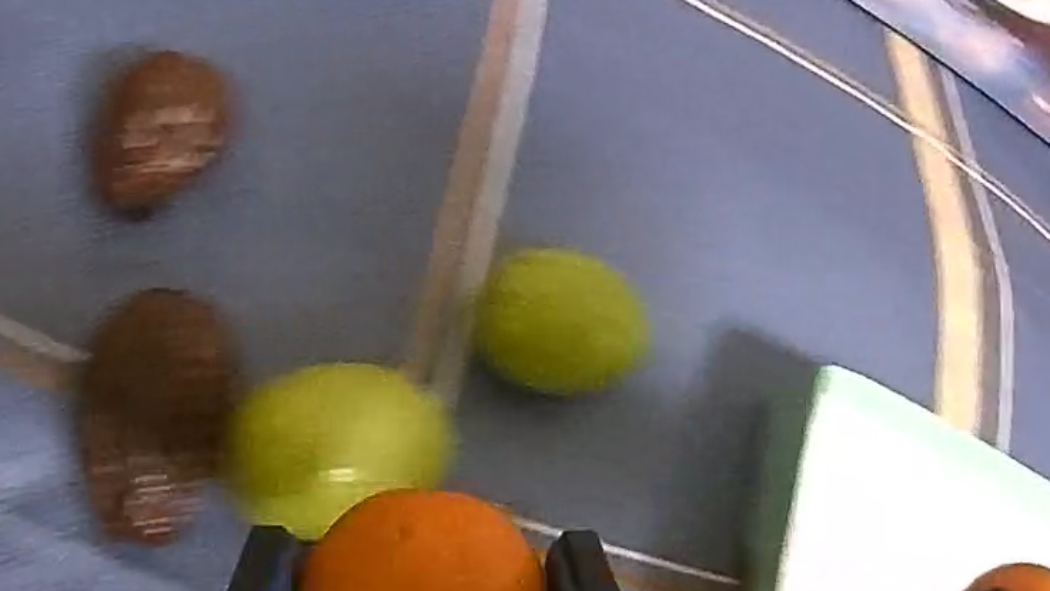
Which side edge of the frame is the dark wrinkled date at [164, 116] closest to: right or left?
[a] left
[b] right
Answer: a
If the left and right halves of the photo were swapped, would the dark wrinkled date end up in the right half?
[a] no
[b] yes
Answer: b
